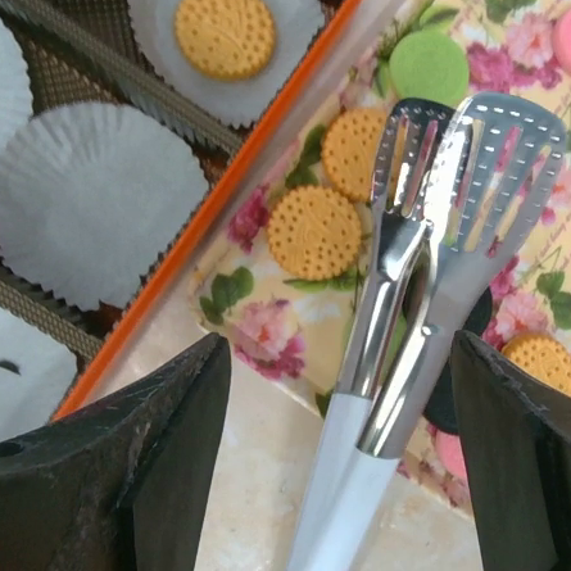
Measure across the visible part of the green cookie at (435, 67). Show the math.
Real size ~ 4.3 cm
Edge pixels: (390, 59), (469, 73)
Size in pixels = sqrt((469 - 390)**2 + (73 - 59)**2) = 80 px
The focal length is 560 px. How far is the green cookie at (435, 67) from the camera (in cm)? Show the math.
Distance = focal length * real size / size in pixels = 560 * 4.3 / 80 = 30.1 cm
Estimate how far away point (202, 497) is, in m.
0.119
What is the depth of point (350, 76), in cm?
29.0
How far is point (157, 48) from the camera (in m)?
0.268
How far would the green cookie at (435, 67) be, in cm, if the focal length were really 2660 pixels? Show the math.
Distance = focal length * real size / size in pixels = 2660 * 4.3 / 80 = 143.0 cm
